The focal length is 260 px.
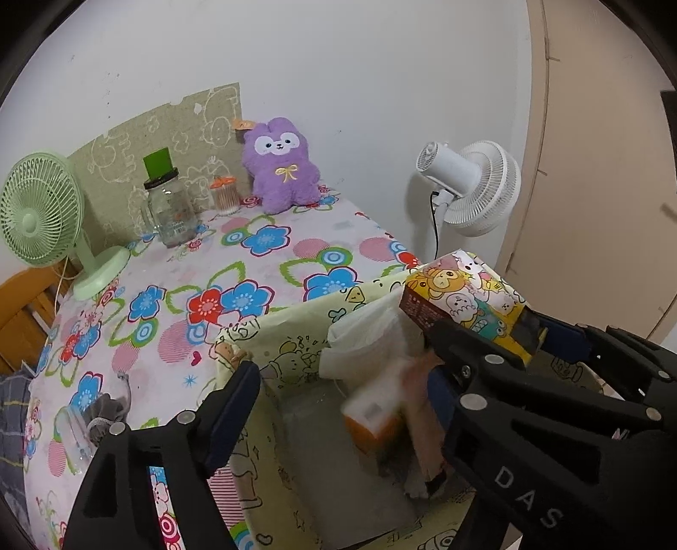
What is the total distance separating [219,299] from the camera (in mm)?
315

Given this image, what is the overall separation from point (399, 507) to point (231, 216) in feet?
1.783

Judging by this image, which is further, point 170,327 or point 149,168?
point 149,168

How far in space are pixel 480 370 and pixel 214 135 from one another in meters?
0.622

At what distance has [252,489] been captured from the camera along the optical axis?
0.257 feet

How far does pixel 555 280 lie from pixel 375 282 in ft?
3.716

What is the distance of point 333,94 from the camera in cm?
52.8

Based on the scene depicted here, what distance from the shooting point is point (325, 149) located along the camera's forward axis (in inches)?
24.02

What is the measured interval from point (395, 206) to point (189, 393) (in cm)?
74.6

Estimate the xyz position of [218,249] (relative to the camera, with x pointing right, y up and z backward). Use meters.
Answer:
(-0.201, 0.045, -0.410)

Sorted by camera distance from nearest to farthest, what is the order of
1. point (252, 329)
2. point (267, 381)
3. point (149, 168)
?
point (252, 329) < point (267, 381) < point (149, 168)

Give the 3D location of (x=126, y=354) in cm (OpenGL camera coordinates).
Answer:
(-27.6, -9.6, -24.7)

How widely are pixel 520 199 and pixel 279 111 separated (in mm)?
1026

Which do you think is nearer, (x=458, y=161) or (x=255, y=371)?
(x=255, y=371)

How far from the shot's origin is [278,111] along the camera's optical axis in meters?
0.508

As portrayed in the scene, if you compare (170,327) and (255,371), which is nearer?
(255,371)

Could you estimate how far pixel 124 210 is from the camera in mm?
459

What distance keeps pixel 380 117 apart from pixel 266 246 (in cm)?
48.4

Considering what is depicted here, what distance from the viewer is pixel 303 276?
0.338 m

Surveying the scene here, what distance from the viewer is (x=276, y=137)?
0.477m

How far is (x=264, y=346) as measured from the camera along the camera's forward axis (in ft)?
0.508

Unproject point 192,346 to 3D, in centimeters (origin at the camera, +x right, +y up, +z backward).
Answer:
(-16.6, -7.8, -25.6)

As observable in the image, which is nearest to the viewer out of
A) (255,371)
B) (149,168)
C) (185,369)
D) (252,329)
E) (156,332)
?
(255,371)
